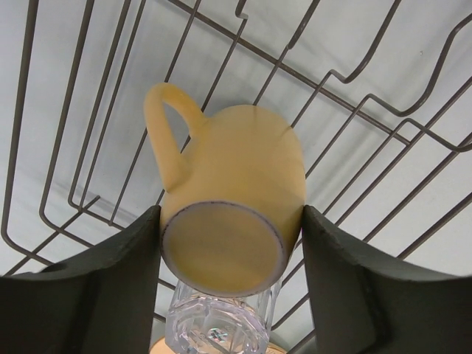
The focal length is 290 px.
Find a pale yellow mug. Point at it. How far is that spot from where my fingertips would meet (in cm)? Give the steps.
Where the fingertips would meet: pixel (234, 213), depth ~ 14.9 cm
Pale yellow mug: pixel (233, 203), depth ~ 11.3 cm
Ahead = object depth - fingertip depth = 11.3 - 14.9 = -3.6 cm
Right of the fingertips ~ 0.0 cm
Down from the fingertips ~ -0.8 cm
Distance = sqrt(ahead**2 + right**2 + down**2) = sqrt((-3.6)**2 + 0.0**2 + (-0.8)**2) = 3.7 cm
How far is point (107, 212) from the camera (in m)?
0.283
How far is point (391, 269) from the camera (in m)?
0.069
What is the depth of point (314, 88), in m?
0.203
